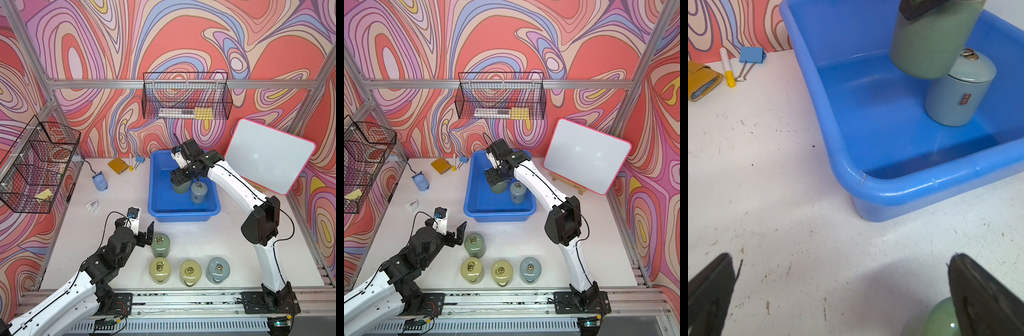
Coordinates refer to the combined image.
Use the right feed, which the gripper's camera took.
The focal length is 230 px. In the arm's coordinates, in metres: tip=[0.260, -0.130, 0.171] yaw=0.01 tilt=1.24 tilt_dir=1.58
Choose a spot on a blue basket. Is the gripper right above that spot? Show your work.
Blue basket: pixel (972, 165)
Where the gripper would land: (842, 324)
Gap right in the picture ≈ 0.099 m
Gap up in the picture ≈ 0.075 m
Picture right, in the arm's axes = (cos(yaw), sin(yaw)) = (cos(0.01), sin(0.01)) = (1.000, 0.010)
Picture up, in the arm's axes = (-sin(yaw), cos(yaw)) = (-0.010, 1.000)
Move = gap right × picture right + gap up × picture up = 0.099 × (1.000, 0.010) + 0.075 × (-0.010, 1.000) = (0.098, 0.076) m
New position = tip + move = (0.260, -0.130) + (0.098, 0.076) = (0.358, -0.054) m
Length of the move = √(0.098² + 0.076²) = 0.124 m
Lined up (within 0.02 m)? 0.124 ≥ 0.02, so no
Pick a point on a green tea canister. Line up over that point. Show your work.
Green tea canister: pixel (933, 35)
Where the gripper would land: (842, 324)
Gap right in the picture ≈ 0.095 m
Gap up in the picture ≈ 0.203 m
Picture right, in the arm's axes = (cos(yaw), sin(yaw)) = (cos(0.01), sin(0.01)) = (1.000, 0.010)
Picture up, in the arm's axes = (-sin(yaw), cos(yaw)) = (-0.010, 1.000)
Move = gap right × picture right + gap up × picture up = 0.095 × (1.000, 0.010) + 0.203 × (-0.010, 1.000) = (0.093, 0.204) m
New position = tip + move = (0.260, -0.130) + (0.093, 0.204) = (0.353, 0.074) m
Length of the move = √(0.093² + 0.204²) = 0.224 m
Lined up before moving (within 0.02 m)? 0.224 ≥ 0.02, so no
